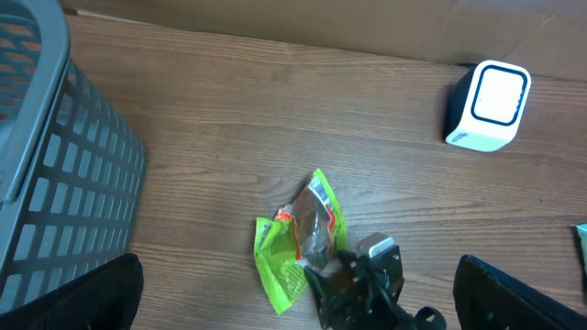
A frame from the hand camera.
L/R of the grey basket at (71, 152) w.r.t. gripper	left
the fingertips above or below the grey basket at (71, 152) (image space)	below
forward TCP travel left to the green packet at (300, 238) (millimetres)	258
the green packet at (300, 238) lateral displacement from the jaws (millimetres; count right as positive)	7
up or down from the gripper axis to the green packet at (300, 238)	down
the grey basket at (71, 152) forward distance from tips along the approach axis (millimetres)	180
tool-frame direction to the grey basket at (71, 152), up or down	down
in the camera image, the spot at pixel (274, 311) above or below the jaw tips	below
